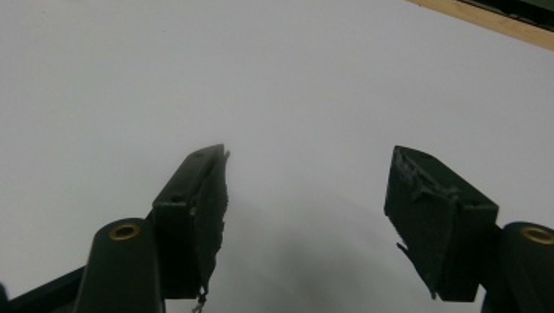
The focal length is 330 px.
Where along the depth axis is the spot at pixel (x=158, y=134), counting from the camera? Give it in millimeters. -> 181
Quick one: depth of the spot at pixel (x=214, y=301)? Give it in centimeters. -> 13.2
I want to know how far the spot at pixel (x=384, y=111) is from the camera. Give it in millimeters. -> 216
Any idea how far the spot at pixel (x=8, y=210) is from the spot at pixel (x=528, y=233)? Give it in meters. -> 0.185
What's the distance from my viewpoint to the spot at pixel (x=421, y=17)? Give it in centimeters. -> 30.7
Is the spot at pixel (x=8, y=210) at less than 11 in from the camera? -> yep
